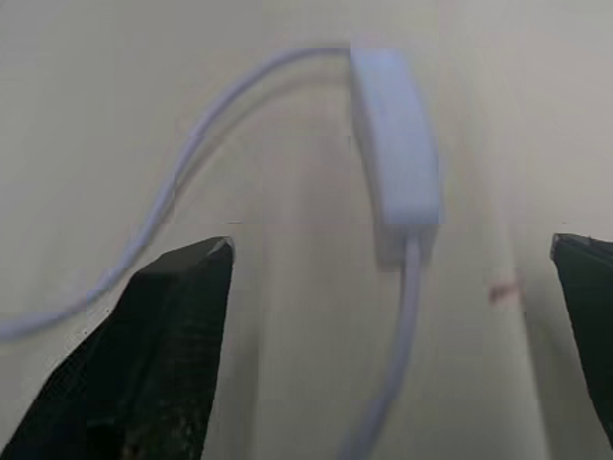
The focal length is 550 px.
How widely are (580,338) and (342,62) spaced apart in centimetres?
11.1

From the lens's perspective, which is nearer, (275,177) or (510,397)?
(510,397)

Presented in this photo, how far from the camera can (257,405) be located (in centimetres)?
11.7

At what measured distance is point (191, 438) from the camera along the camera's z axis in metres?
0.080

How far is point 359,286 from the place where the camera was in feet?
0.419

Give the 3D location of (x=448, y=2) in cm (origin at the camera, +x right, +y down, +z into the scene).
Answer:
(4.6, -7.5, 17.0)

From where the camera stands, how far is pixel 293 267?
135 mm

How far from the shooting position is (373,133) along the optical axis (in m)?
0.142

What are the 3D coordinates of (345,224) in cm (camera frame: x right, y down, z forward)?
(1.0, -0.1, 13.8)

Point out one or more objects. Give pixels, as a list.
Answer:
- cord (195, 143)

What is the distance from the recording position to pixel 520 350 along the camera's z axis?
0.364ft

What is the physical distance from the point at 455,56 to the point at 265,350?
0.329 feet

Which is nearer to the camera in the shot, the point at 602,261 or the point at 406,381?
the point at 602,261

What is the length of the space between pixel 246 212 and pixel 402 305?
0.050 m

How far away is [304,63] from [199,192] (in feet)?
0.176

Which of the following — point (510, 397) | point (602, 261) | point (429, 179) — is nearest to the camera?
point (602, 261)

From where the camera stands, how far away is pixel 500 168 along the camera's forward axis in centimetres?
13.3

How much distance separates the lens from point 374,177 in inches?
5.49
